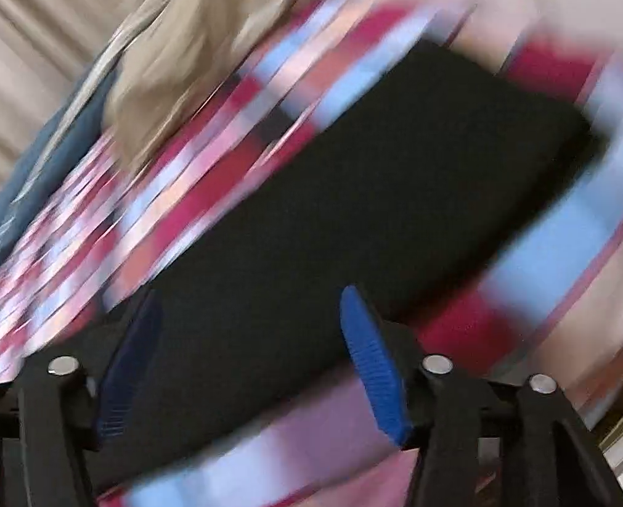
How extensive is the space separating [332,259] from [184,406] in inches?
5.09

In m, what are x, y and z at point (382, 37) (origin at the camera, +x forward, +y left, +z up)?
(0.271, -0.064, 0.171)

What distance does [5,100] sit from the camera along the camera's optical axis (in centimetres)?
119.5

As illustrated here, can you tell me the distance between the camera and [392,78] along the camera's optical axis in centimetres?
24.2

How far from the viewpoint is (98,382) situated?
0.222 ft

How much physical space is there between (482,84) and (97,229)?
0.533 meters

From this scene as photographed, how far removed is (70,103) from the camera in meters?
0.824

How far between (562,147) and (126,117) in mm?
510

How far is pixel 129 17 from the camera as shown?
76.0 cm

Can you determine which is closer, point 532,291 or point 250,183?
point 532,291

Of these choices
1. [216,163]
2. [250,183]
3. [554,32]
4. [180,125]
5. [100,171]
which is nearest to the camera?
[554,32]

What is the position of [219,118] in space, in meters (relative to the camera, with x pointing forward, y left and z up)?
(0.395, 0.102, 0.149)

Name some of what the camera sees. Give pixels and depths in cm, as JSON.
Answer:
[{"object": "pants", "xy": [374, 197], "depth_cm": 21.0}]

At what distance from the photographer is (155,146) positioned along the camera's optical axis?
18.86 inches

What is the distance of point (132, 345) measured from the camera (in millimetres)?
86

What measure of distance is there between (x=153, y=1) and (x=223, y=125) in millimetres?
687

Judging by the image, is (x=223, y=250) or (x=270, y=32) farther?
(x=270, y=32)

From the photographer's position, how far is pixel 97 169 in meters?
0.702
